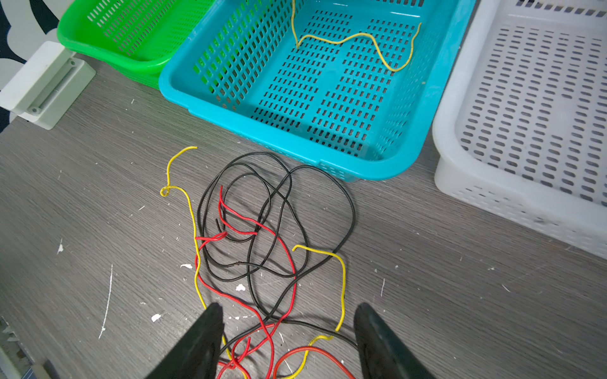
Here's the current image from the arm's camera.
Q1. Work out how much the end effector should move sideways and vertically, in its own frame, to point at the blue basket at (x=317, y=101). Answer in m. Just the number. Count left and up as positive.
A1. -0.032, 0.060

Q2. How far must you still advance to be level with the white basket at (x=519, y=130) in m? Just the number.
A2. 0.181

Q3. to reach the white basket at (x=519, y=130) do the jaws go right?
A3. yes

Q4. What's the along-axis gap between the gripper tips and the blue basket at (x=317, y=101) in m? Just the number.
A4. 0.258

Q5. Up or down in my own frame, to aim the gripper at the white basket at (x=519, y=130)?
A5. up

